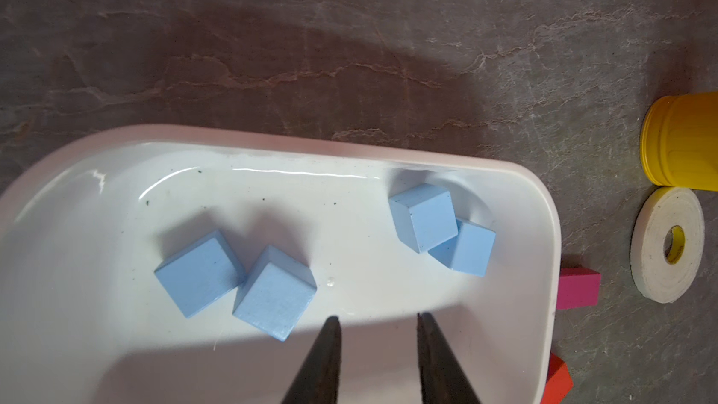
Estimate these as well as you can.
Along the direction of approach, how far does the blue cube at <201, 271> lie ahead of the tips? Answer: 1.8 inches
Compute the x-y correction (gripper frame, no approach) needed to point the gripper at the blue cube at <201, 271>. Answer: 3.5 inches to the left, then 0.9 inches down
